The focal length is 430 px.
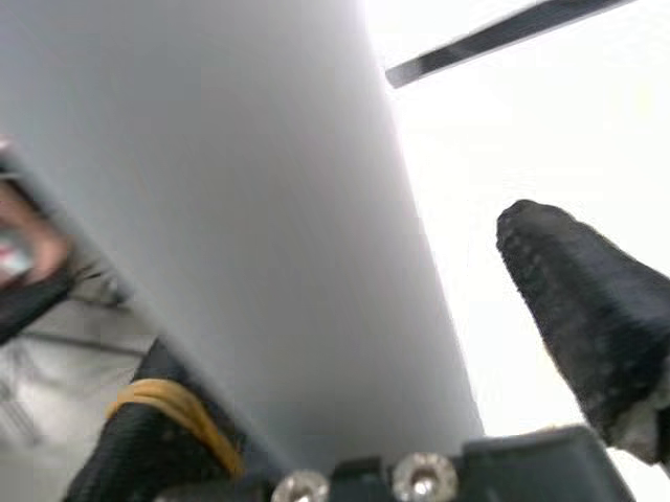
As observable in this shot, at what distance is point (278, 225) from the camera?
0.224ft

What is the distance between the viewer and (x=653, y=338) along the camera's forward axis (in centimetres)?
6.1

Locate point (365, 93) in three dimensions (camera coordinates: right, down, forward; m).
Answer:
(0.005, -0.027, 0.073)

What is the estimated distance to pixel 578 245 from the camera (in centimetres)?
7.6

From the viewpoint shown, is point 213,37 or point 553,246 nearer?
point 213,37

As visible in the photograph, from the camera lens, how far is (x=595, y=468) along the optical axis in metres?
0.055

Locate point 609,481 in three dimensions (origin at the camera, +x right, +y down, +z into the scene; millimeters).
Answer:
(34, 29, 53)

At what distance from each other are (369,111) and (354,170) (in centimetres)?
1.1

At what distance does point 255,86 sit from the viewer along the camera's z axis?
62 millimetres

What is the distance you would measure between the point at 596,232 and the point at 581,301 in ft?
0.059

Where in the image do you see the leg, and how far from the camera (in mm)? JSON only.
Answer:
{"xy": [242, 230], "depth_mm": 67}

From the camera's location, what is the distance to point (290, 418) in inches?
2.75

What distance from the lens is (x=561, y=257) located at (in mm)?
77

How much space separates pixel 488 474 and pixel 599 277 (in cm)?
3.6

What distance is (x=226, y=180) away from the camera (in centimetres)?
6.4
